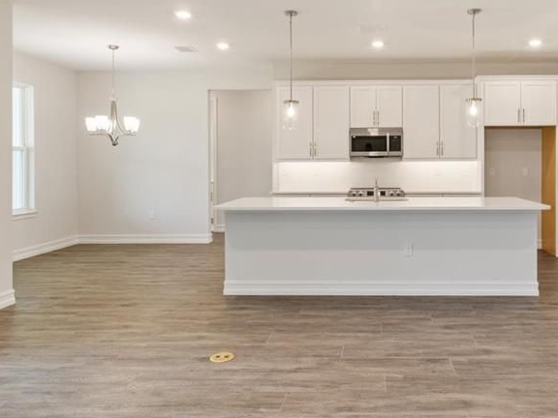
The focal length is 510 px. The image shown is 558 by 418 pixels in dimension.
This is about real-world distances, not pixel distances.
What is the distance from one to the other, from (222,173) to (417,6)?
6.06 meters

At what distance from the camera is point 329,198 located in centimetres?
629

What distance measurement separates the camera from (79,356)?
3.77m

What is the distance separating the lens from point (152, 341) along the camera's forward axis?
400 cm

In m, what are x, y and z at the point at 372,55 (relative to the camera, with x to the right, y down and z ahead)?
(1.30, -2.15, 6.86)

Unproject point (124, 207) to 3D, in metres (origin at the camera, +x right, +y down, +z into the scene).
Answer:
(-2.47, -0.05, 8.86)

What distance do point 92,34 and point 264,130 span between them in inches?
159

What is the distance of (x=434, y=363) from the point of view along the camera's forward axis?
3215 millimetres

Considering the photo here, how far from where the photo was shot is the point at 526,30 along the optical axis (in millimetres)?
5261

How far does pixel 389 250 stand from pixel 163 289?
240cm

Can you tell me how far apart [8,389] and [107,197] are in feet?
19.3

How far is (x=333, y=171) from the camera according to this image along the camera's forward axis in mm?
7654

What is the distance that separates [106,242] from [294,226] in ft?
15.8

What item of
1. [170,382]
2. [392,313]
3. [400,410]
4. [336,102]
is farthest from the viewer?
[336,102]

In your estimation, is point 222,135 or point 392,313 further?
point 222,135

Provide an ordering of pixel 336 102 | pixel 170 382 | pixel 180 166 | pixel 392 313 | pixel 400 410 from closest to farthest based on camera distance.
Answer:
pixel 400 410, pixel 170 382, pixel 392 313, pixel 336 102, pixel 180 166

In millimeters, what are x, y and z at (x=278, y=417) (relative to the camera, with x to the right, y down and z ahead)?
(13, 1044, 2672)

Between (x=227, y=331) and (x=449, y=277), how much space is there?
7.17ft

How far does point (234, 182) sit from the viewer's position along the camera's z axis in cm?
994

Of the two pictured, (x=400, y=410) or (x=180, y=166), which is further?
(x=180, y=166)

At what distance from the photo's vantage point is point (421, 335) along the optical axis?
3757 millimetres

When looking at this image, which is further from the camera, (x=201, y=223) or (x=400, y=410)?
(x=201, y=223)

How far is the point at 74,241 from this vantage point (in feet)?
29.1
